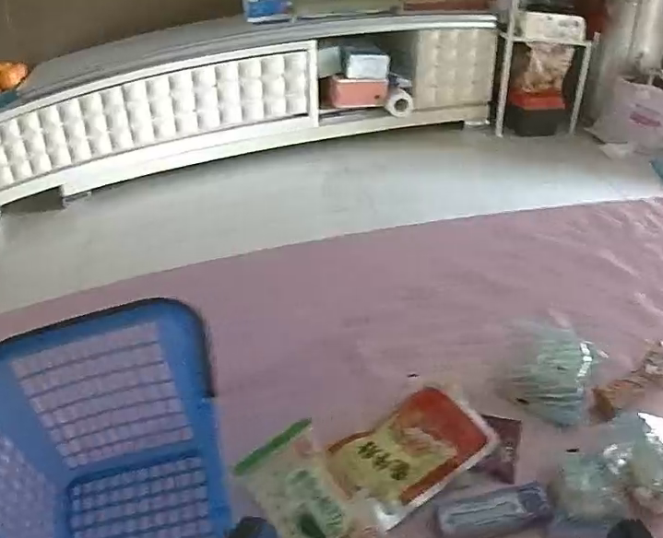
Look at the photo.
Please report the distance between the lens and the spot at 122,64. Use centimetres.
147
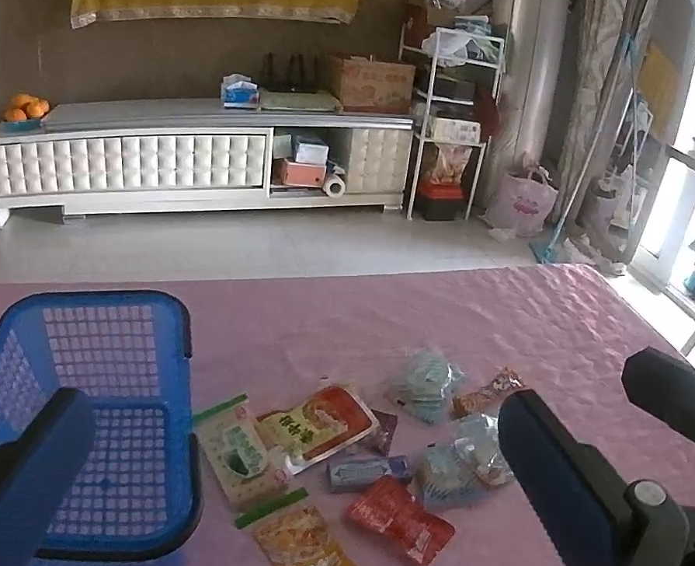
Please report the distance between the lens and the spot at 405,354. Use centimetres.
60
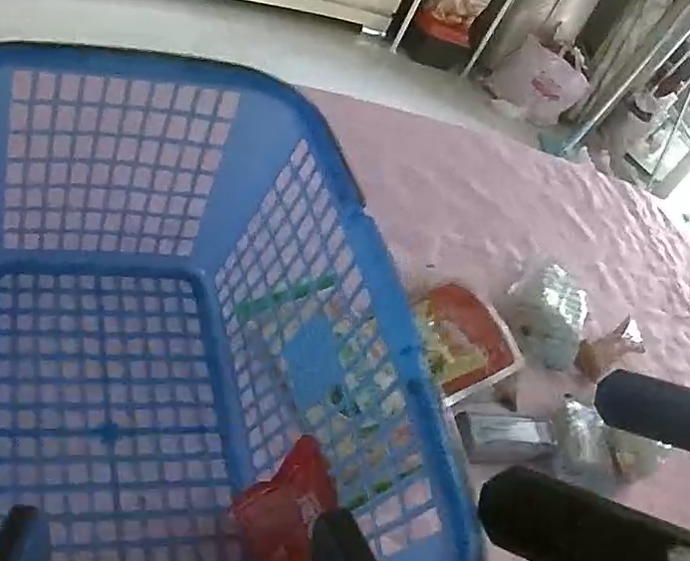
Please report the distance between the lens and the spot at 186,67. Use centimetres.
27
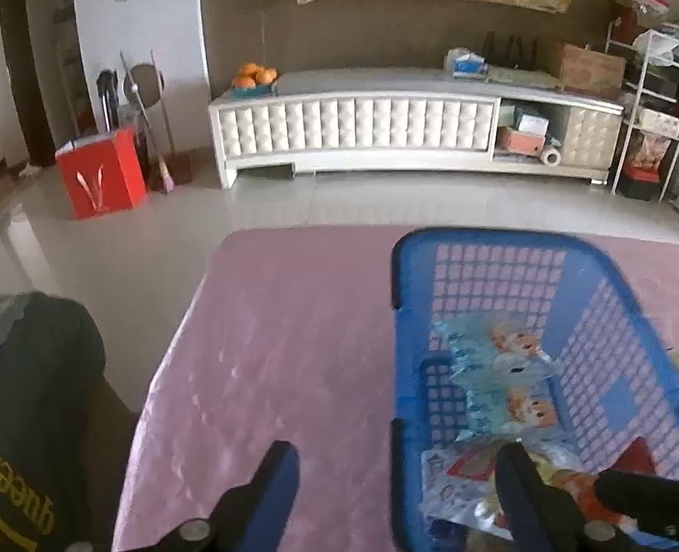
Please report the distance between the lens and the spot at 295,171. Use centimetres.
166
